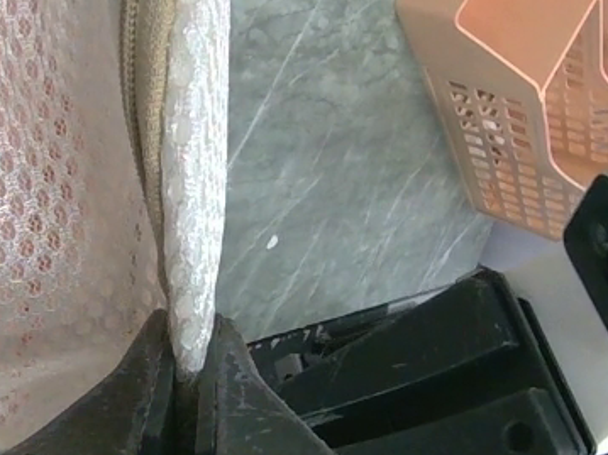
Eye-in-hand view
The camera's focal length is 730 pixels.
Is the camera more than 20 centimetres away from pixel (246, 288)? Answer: Yes.
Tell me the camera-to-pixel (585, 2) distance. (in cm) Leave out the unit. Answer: 48.0
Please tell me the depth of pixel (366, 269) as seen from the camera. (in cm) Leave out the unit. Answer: 58.6
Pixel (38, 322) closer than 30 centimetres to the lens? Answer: Yes.
